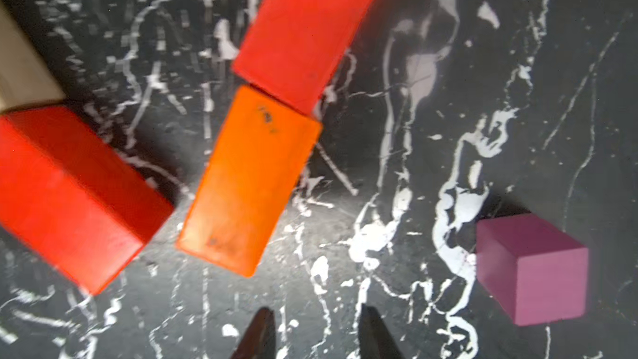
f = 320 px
- distance, fingertips to the small purple cube: 3.3 inches.
